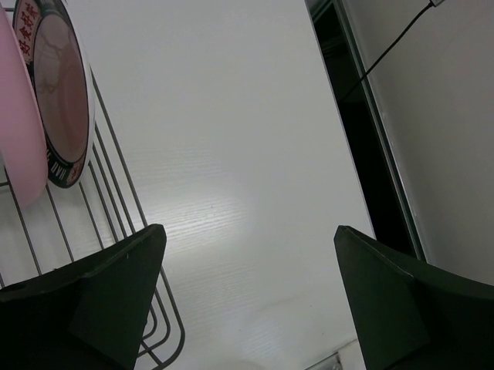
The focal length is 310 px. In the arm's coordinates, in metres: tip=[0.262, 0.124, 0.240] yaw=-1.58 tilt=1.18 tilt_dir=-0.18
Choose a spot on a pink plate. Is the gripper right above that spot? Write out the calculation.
Pink plate: at (15, 131)
Where the gripper would land: (166, 260)
Gap right in the picture: about -0.128 m
Gap up in the picture: about 0.071 m
Picture right, in the arm's axes = (cos(yaw), sin(yaw)) = (cos(-1.58), sin(-1.58)) = (-0.009, -1.000)
Picture up, in the arm's axes = (-sin(yaw), cos(yaw)) = (1.000, -0.009)
Move = gap right * picture right + gap up * picture up = -0.128 * (-0.009, -1.000) + 0.071 * (1.000, -0.009) = (0.072, 0.127) m
Target = tip + move = (0.262, 0.124) + (0.072, 0.127) = (0.334, 0.251) m
Length of the move = sqrt(0.072^2 + 0.127^2) = 0.146 m
Lined up (within 0.02 m)? 0.146 >= 0.02, so no
